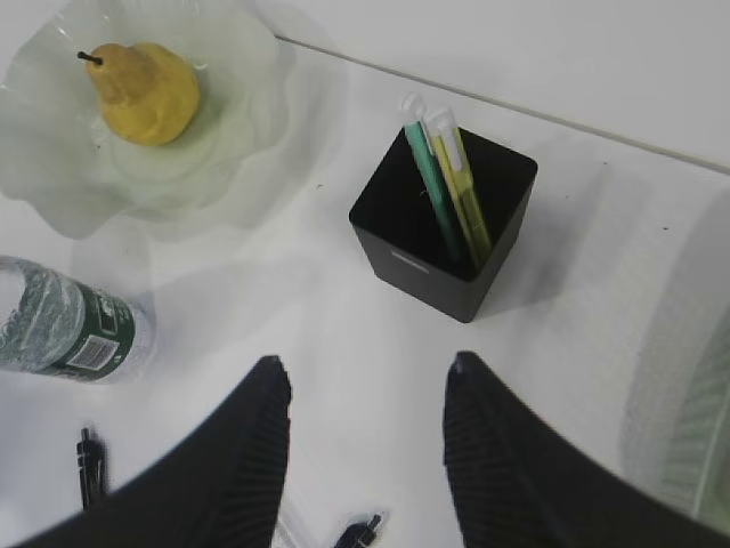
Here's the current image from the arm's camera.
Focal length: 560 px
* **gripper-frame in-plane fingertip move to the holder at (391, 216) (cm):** right 2 and down 4
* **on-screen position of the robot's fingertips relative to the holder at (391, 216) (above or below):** below
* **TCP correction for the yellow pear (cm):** left 14 and up 1
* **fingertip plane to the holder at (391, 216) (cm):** 21
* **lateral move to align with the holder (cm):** right 2
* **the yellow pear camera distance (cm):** 40
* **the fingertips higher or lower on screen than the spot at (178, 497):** higher
